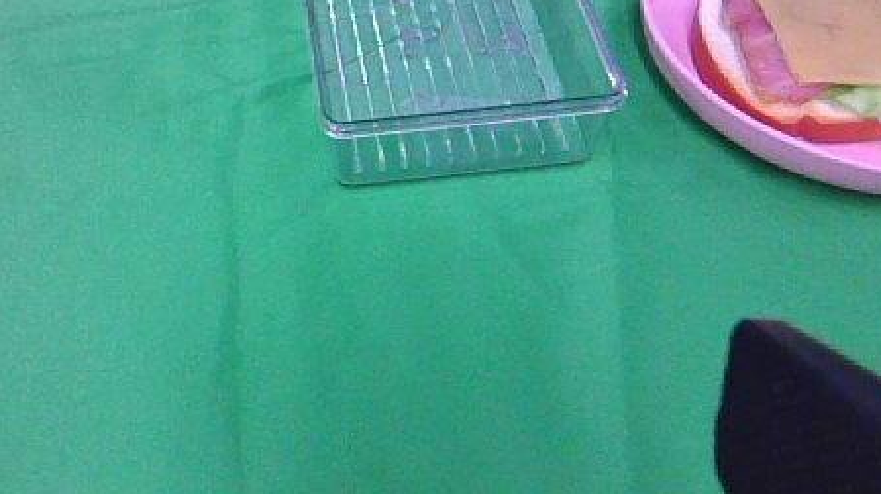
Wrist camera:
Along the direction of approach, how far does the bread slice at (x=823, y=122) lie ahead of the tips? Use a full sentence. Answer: Along the gripper's pointing direction, the bread slice at (x=823, y=122) lies ahead of the fingertips by 12.1 in.
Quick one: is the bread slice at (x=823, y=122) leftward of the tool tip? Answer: Nope
